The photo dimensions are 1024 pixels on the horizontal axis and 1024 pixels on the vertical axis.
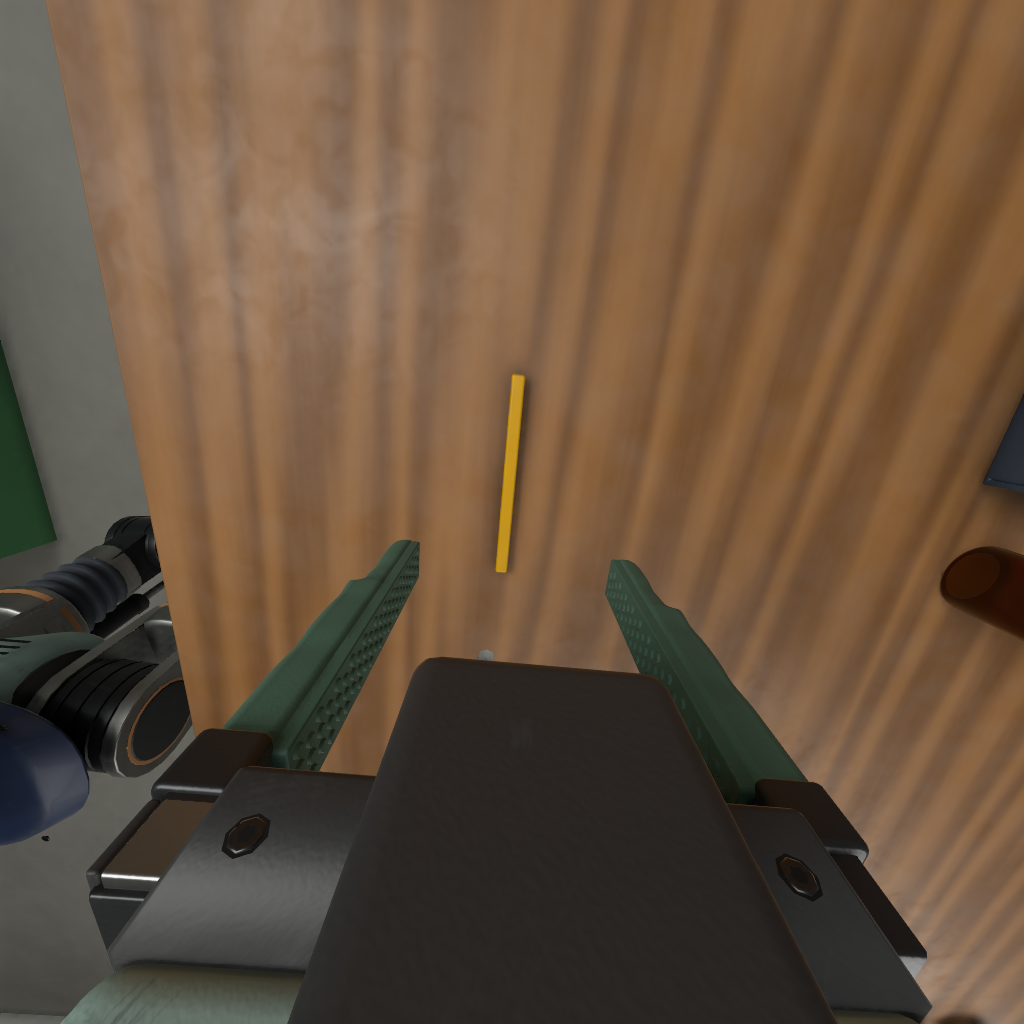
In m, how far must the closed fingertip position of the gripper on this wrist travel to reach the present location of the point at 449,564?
0.18

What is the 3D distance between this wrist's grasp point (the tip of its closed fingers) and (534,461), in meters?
0.16

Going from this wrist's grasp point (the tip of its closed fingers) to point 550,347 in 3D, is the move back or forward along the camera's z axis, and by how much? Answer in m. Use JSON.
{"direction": "forward", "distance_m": 0.119}

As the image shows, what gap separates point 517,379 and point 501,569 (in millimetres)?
153

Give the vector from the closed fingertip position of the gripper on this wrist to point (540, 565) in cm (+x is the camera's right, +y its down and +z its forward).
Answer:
(2.4, 2.3, 17.2)

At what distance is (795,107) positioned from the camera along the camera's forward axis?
244 mm

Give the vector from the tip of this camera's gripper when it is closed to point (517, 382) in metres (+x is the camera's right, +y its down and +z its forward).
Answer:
(0.003, -0.119, 0.117)

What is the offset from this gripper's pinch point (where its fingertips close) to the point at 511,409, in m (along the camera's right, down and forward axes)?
(-0.001, -0.100, 0.123)

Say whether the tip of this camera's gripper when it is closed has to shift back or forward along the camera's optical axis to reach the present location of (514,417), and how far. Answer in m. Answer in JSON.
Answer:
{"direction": "forward", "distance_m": 0.125}

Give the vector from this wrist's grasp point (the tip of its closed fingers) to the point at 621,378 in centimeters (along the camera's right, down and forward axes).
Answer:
(8.1, -12.4, 12.6)

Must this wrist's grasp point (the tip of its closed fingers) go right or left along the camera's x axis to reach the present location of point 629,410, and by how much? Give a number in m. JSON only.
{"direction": "right", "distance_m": 0.089}

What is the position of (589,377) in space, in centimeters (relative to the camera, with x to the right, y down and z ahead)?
(5.8, -10.1, 29.2)

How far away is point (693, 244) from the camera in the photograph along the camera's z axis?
10.48 inches

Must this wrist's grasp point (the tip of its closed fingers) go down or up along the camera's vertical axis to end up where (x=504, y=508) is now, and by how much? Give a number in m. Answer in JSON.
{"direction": "up", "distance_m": 0.027}

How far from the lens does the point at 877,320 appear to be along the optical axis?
0.918 feet

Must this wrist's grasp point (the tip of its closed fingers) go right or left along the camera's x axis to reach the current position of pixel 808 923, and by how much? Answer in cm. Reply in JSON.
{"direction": "right", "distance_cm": 3.2}

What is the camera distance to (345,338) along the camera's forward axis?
0.28 meters

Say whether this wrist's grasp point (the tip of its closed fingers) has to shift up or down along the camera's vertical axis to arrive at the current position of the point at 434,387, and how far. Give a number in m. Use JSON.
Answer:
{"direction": "up", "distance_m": 0.118}
